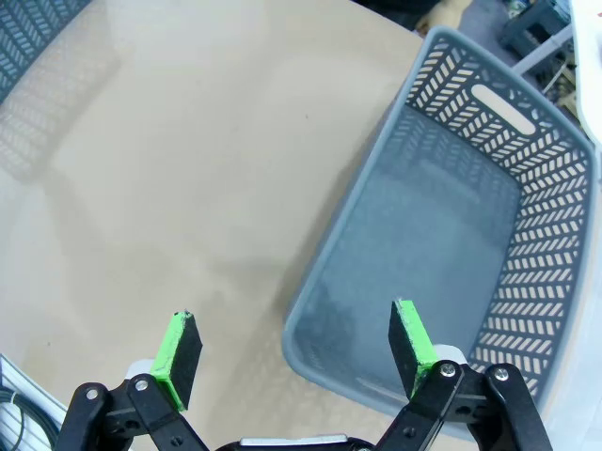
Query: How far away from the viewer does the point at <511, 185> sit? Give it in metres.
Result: 0.368 m
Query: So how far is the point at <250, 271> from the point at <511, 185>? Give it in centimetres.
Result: 32.6 cm
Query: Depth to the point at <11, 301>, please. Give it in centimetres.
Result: 26.9 cm
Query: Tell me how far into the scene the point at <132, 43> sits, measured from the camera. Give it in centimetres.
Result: 33.2 cm
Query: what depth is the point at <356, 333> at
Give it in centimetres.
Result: 31.4 cm
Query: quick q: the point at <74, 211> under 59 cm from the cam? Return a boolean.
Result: True
